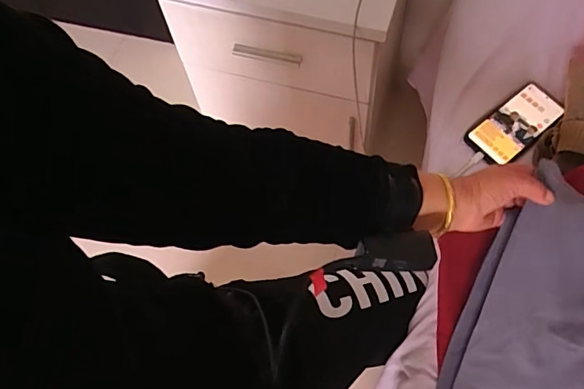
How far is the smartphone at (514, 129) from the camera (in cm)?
69.6
